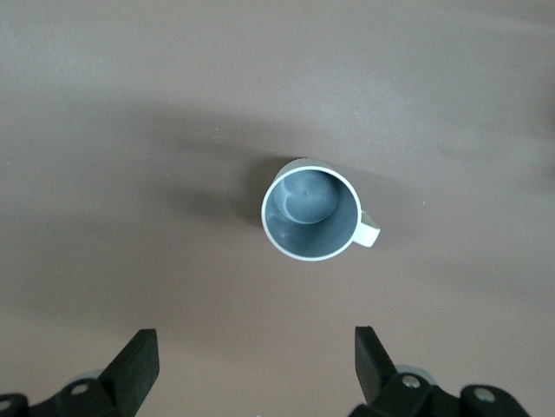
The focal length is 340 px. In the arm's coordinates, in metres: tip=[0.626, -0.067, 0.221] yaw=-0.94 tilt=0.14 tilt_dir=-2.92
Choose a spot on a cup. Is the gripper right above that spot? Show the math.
Cup: pixel (310, 208)
Where the gripper would land: (274, 240)
Offset right in the picture ≈ 0.035 m
Offset up in the picture ≈ 0.009 m
Picture right, in the arm's axes = (cos(yaw), sin(yaw)) = (cos(-0.94), sin(-0.94)) = (0.590, -0.808)
Picture up, in the arm's axes = (-sin(yaw), cos(yaw)) = (0.808, 0.590)
Move = offset right × picture right + offset up × picture up = 0.035 × (0.590, -0.808) + 0.009 × (0.808, 0.590) = (0.028, -0.023) m
Target = tip + move = (0.626, -0.067) + (0.028, -0.023) = (0.654, -0.090) m
Distance to move = √(0.028² + (-0.023)²) = 0.036 m
Lined up (within 0.02 m)? 0.036 ≥ 0.02, so no
